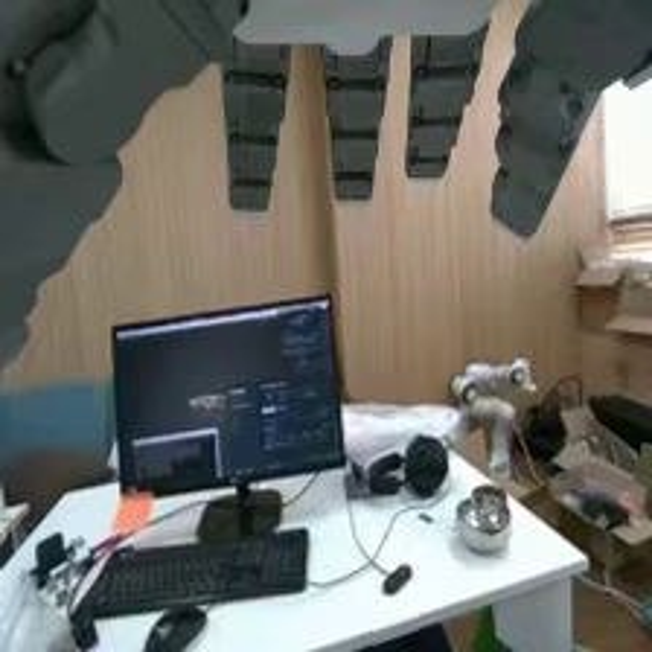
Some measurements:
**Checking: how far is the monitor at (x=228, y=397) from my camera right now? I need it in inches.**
Approximately 38.4 inches.

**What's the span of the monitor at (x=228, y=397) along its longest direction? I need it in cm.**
Roughly 52.6 centimeters at its longest.

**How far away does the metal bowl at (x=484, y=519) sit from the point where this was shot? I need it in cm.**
The metal bowl at (x=484, y=519) sits about 81.3 centimeters away.

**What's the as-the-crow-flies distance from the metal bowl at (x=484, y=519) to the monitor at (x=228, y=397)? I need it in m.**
It's about 0.611 meters.

